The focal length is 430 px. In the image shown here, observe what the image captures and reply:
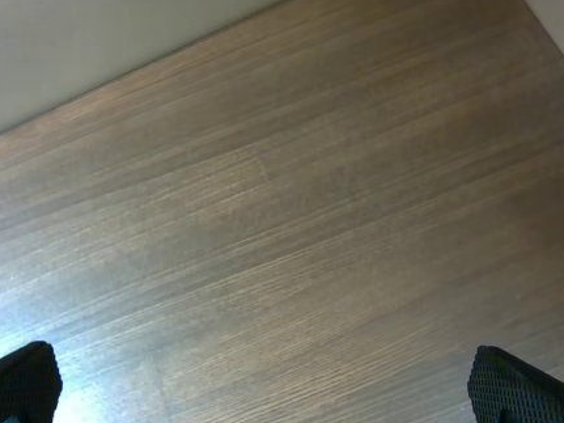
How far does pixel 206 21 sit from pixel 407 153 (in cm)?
24.7

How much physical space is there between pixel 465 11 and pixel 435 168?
175 millimetres

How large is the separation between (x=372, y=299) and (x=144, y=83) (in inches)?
12.64

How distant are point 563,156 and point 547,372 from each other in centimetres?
19.5

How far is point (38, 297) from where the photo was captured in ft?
1.336

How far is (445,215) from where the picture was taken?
1.309 ft

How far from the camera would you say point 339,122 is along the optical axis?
0.425 meters

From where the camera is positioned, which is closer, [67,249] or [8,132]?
[67,249]

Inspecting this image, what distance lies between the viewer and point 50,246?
1.369ft

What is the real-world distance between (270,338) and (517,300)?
221 millimetres

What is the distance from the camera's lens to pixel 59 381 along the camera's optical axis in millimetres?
97

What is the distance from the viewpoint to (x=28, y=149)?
1.447 ft

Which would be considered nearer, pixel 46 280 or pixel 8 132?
pixel 46 280

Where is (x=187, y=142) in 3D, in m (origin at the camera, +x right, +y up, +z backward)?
(-0.097, 0.071, -0.431)

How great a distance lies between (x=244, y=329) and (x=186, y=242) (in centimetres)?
9.9

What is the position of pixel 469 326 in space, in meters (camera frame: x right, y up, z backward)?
(0.163, -0.101, -0.377)

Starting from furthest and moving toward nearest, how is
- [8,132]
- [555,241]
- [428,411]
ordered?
[8,132]
[555,241]
[428,411]

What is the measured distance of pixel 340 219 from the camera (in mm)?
405

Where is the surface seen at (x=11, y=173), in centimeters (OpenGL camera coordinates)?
(-28.8, 4.0, -43.7)

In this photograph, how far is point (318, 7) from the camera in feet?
1.491

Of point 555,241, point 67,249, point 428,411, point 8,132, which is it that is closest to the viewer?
point 428,411

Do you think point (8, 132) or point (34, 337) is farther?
point (8, 132)

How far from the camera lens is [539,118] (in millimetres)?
414
